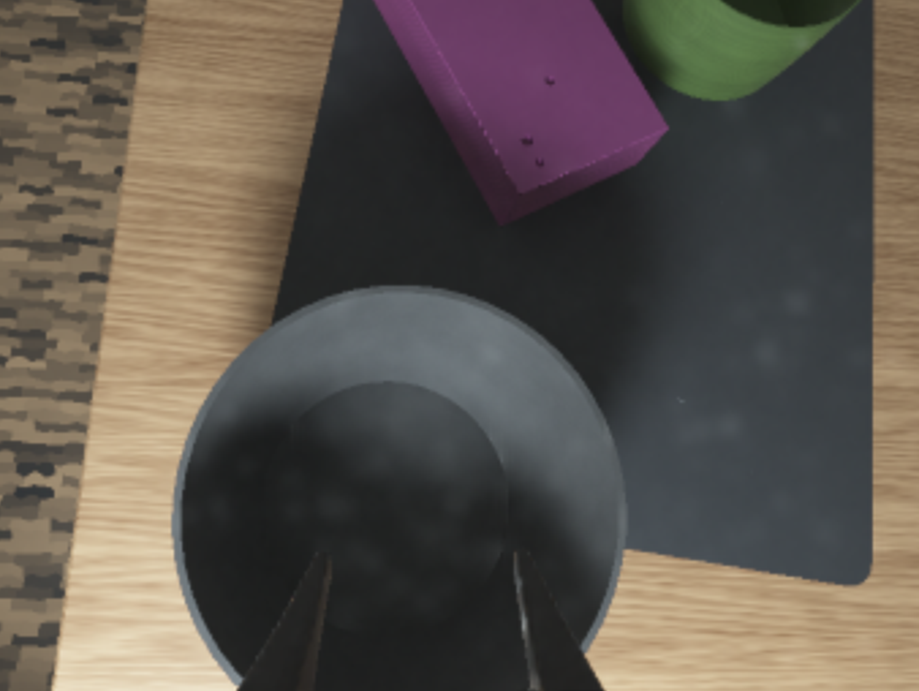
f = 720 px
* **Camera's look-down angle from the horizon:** 74°
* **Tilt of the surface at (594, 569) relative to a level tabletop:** 87°
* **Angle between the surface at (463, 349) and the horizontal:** 77°
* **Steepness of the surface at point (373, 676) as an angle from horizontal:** 70°
